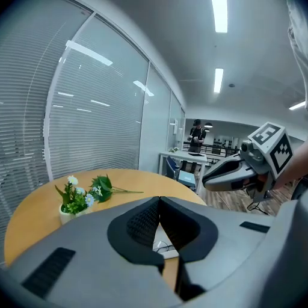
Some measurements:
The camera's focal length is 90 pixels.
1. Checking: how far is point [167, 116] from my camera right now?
222.7 centimeters
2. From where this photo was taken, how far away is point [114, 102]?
90.0 centimeters
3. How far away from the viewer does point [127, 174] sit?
76.9 centimeters
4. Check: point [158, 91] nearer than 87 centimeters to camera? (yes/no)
no
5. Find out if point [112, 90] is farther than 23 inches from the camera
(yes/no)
yes
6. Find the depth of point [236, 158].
17.4 centimeters
